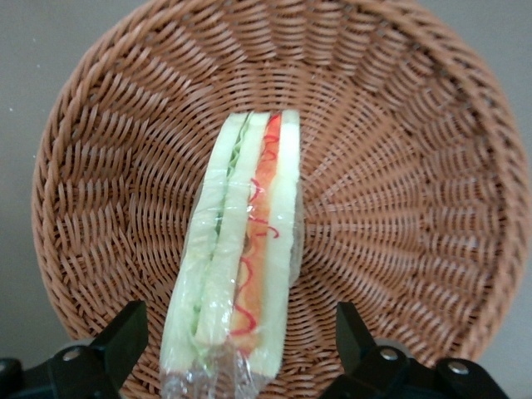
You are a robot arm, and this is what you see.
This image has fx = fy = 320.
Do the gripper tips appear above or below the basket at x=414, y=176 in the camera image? Below.
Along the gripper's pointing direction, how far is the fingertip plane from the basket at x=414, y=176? Around 70 millimetres.
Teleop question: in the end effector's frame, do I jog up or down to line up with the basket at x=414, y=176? Up.
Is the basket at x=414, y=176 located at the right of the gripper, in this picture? Yes.
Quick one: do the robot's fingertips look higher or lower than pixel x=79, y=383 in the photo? Higher.
